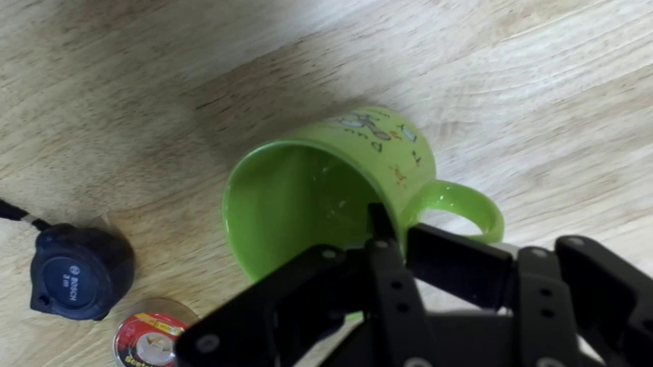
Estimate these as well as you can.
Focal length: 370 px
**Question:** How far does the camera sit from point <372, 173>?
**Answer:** Its depth is about 14.3cm.

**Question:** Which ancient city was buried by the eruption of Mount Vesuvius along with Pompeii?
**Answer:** Herculaneum was buried by the same eruption in 79 AD.

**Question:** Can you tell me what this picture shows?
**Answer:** A black gripper reaches toward a mug lying on its side on a wooden surface, with a Bosch tape measure and a round, colourfully labelled item nearby.

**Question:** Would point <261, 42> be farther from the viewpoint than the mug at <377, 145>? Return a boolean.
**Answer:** True

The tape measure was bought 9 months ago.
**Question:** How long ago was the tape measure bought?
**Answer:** 9 months ago

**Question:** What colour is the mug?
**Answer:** Bright green

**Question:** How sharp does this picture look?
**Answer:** It looks a little soft, with fine details slightly blurred.

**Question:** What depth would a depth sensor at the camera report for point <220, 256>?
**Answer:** Somewhere near 27.8cm.

